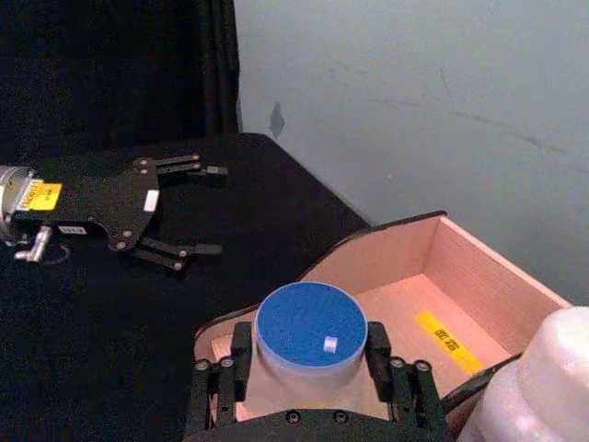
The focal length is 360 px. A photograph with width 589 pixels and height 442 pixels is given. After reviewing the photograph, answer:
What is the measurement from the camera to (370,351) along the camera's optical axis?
14.6cm

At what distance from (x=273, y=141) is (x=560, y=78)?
550 millimetres

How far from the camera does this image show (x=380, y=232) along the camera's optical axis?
24.4 cm

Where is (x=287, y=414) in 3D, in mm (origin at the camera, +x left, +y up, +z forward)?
(1, -56, 104)

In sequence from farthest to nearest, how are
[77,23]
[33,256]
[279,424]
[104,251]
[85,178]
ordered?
[77,23]
[104,251]
[85,178]
[33,256]
[279,424]

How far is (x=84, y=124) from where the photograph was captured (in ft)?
2.485

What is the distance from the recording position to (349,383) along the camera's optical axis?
0.476 feet

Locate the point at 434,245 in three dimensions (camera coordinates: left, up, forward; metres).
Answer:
(-0.107, -0.018, 0.271)

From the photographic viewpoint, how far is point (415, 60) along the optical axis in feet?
1.199

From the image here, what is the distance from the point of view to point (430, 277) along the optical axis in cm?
28.2

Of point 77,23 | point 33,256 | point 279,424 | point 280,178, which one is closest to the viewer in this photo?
point 279,424

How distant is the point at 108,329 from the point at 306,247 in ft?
0.764

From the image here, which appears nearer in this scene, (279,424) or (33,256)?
(279,424)

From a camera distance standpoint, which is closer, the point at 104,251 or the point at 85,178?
the point at 85,178

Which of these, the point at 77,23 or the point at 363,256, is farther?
the point at 77,23

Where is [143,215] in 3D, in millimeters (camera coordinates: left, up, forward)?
(110, 4, 266)

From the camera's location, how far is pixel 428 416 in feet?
0.376

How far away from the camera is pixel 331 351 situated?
141mm

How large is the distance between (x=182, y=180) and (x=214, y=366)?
0.205 metres

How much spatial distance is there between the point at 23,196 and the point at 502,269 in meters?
0.331

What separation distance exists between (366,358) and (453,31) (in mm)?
303

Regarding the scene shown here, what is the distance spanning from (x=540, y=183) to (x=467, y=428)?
0.710 feet

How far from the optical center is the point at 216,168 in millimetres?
307
